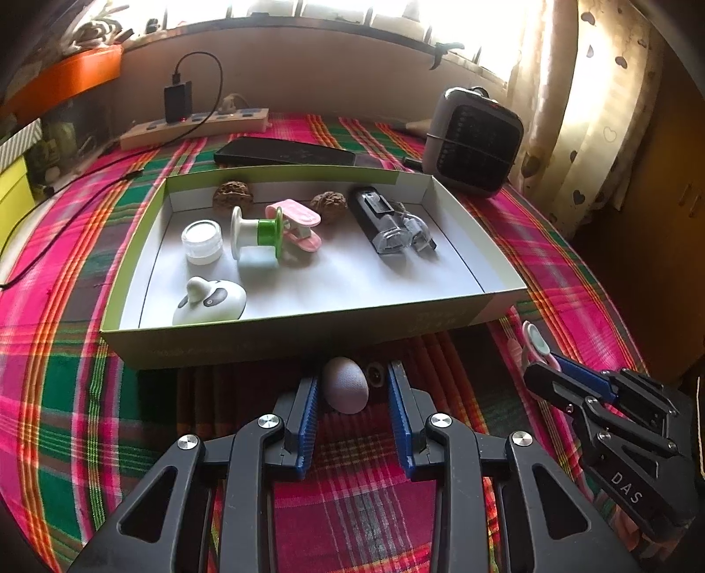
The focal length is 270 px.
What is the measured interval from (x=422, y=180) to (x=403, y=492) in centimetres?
24.8

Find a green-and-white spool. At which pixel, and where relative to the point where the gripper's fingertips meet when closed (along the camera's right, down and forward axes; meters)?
[258, 234], offset (-0.056, -0.074, 0.023)

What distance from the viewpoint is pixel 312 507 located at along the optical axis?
0.297 ft

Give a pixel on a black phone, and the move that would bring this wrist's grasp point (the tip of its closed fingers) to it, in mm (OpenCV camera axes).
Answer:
(282, 152), offset (-78, -199, 134)

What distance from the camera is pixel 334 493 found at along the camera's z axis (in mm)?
97

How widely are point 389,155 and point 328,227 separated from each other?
0.741 feet

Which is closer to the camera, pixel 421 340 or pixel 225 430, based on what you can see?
pixel 225 430

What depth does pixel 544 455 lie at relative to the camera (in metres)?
0.053

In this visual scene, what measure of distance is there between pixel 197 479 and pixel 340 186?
0.224 meters

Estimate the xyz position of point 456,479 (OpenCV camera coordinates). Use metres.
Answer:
(0.026, 0.044, 0.053)

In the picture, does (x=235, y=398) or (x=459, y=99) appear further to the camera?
(x=459, y=99)

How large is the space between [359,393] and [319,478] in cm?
4.4

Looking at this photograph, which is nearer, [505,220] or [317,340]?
[317,340]

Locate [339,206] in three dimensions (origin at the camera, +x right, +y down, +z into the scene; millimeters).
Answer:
(-10, -69, 192)

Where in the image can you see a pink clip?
(300, 229)

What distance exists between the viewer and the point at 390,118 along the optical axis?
0.495m

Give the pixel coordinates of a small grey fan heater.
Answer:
[474, 141]

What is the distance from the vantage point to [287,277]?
165mm

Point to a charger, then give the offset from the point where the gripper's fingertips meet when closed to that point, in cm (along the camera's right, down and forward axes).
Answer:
(177, 103), offset (-26.7, -33.5, 13.6)

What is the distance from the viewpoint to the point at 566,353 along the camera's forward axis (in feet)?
0.577

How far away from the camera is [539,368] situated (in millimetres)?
125

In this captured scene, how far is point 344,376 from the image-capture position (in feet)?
0.348

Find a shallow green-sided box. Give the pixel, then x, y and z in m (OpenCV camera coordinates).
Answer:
(282, 342), at (-0.031, 0.019, 0.116)
